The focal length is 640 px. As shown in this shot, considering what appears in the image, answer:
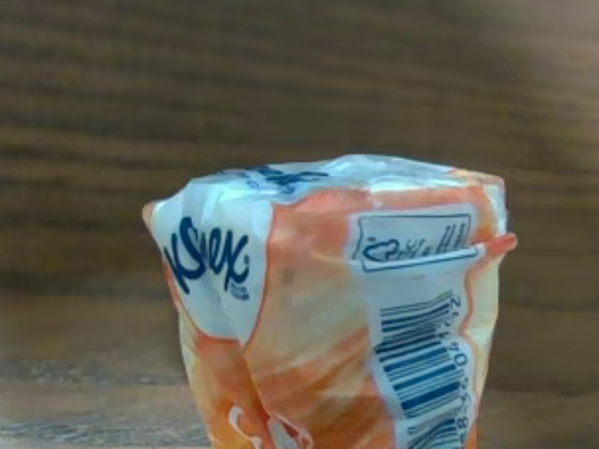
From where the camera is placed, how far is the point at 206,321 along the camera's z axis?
9.5 cm

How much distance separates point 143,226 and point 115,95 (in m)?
0.029

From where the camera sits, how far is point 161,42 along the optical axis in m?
0.151

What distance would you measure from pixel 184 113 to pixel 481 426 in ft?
0.376

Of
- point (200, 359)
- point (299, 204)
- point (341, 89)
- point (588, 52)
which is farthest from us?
point (588, 52)

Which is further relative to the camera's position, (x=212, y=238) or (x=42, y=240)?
(x=42, y=240)

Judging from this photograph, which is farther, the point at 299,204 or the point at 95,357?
the point at 95,357

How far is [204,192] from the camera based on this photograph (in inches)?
3.54

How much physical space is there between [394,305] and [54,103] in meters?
0.095

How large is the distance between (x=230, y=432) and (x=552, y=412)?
0.398 feet

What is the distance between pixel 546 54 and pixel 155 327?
0.138 meters

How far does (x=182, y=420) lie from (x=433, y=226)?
0.088m

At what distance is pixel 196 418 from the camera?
0.147 metres

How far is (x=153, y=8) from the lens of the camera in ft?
0.495

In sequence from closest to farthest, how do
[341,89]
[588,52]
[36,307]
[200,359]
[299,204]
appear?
[299,204]
[200,359]
[36,307]
[341,89]
[588,52]

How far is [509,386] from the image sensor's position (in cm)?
17.8

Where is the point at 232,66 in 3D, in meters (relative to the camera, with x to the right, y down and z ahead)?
(-0.015, -0.037, 0.156)

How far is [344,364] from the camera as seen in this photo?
78 mm

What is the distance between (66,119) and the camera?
0.143 metres

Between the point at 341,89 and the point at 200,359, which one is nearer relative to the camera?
the point at 200,359

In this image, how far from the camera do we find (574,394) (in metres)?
0.186

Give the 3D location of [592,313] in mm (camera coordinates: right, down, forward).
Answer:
(92, 28, 191)

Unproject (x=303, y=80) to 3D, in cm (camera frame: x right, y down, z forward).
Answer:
(0.2, -3.5, 16.2)
